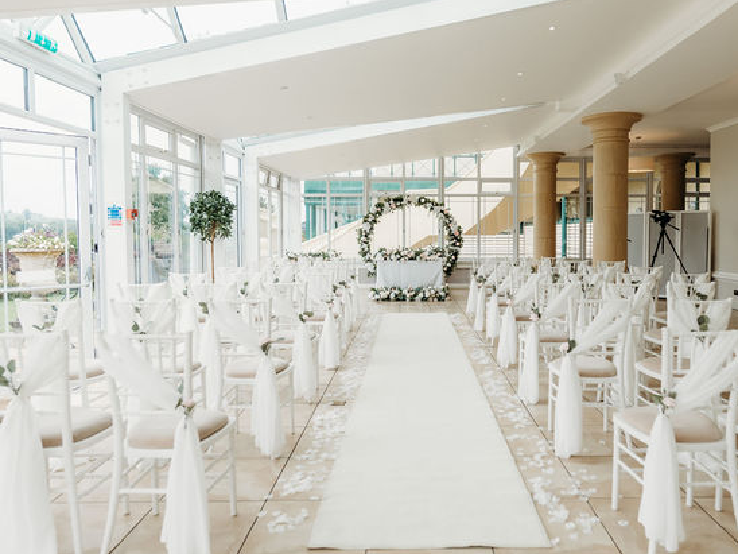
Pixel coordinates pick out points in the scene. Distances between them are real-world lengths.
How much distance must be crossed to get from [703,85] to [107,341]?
7550 millimetres

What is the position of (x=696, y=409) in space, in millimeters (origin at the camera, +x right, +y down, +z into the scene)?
(1649, 658, 2917)

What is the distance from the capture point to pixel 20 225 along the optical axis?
581 cm

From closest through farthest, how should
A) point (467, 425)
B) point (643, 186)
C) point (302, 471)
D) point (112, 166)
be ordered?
point (302, 471) → point (467, 425) → point (112, 166) → point (643, 186)

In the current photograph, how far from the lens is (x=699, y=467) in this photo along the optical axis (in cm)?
311

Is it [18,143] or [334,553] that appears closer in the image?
[334,553]

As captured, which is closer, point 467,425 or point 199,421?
point 199,421

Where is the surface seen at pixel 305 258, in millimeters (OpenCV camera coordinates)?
(-1343, -430, 13090)

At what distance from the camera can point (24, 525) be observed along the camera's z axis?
258 cm

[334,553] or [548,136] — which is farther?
[548,136]

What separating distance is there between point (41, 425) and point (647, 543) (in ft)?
9.39

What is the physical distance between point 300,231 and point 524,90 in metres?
11.4

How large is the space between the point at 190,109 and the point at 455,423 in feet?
20.3

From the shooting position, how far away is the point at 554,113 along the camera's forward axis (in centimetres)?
1136

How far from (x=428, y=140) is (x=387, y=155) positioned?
2.07 meters

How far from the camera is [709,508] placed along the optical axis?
302 centimetres

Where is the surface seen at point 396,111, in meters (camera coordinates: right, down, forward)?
(0.49, -2.82, 10.01)

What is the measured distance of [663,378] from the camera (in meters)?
3.18

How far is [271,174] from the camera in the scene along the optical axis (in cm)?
1653

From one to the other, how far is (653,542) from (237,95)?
7.16 meters

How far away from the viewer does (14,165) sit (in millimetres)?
5732

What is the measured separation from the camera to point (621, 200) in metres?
9.86

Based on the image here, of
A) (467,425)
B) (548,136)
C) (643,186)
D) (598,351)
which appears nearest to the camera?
(467,425)
